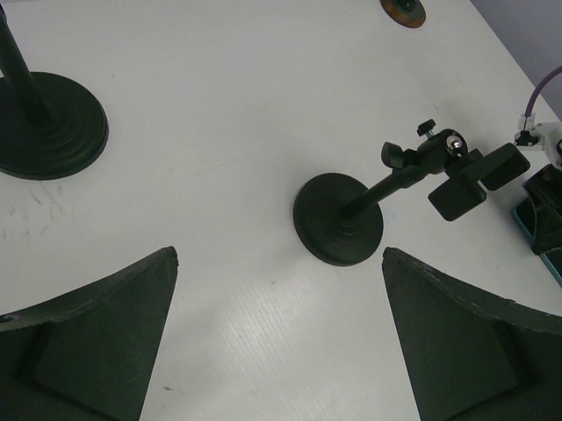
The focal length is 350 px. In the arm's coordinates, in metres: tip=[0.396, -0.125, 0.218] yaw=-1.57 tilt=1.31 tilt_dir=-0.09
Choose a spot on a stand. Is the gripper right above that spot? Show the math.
Stand: at (54, 122)
Going straight down, the gripper lands at: (207, 314)
Gap right in the image ~ -0.161 m
Gap up in the image ~ 0.163 m
Image right, in the arm's axes = (cos(yaw), sin(yaw)) = (cos(-1.57), sin(-1.57)) = (0.001, -1.000)
Image up, in the arm's axes = (-sin(yaw), cos(yaw)) = (1.000, 0.001)
Move = gap right * image right + gap up * image up = -0.161 * (0.001, -1.000) + 0.163 * (1.000, 0.001) = (0.163, 0.161) m
Goal = tip + move = (0.396, -0.125) + (0.163, 0.161) = (0.559, 0.036) m
Distance to move = sqrt(0.163**2 + 0.161**2) = 0.229 m
Lined up (within 0.02 m)? 0.229 >= 0.02, so no
